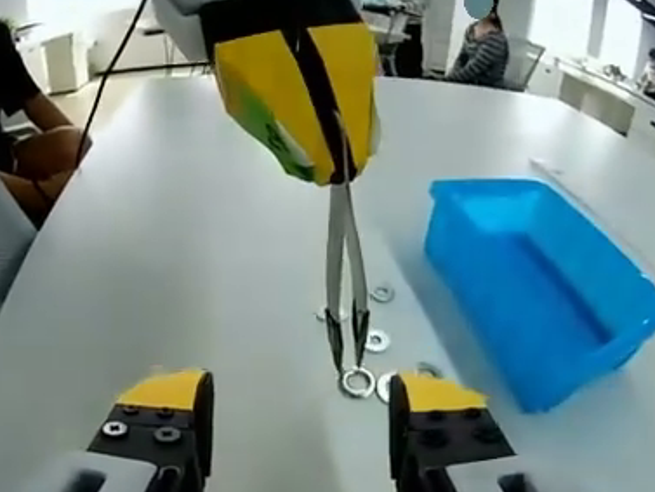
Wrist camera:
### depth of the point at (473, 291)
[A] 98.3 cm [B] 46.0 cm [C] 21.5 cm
C

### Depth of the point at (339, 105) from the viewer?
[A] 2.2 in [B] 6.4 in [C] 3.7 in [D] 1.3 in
C

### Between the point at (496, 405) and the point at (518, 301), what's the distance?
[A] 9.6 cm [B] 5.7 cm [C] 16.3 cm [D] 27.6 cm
B

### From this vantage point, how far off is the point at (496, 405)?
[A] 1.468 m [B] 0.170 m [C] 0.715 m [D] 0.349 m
B

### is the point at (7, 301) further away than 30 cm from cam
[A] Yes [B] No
B

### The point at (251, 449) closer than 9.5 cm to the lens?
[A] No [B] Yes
A

